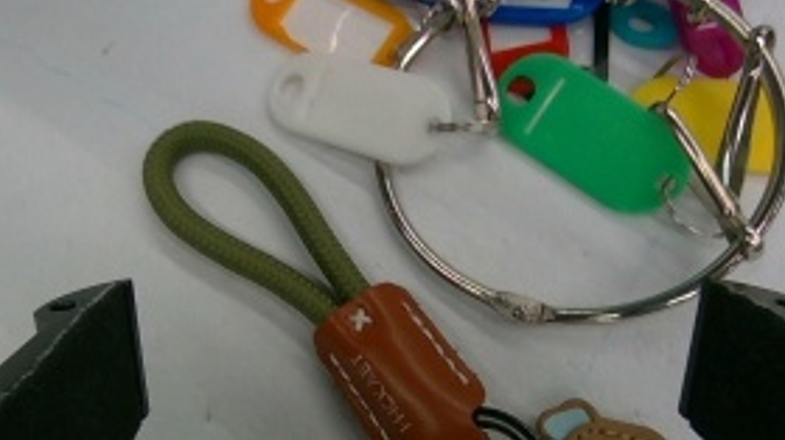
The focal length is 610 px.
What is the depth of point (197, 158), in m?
0.153
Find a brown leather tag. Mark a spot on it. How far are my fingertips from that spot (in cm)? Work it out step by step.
Where the fingertips would meet: pixel (396, 317), depth ≈ 11.2 cm
Brown leather tag: pixel (410, 388), depth ≈ 12.0 cm
Forward = object depth - fingertip depth = 12.0 - 11.2 = 0.8 cm
Right of the fingertips ≈ 0.3 cm
Down from the fingertips ≈ 1.4 cm
Total distance = √(forward² + right² + down²) = √(0.8² + 0.3² + 1.4²) = 1.6 cm
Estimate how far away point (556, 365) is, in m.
0.132
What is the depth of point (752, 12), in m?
0.152
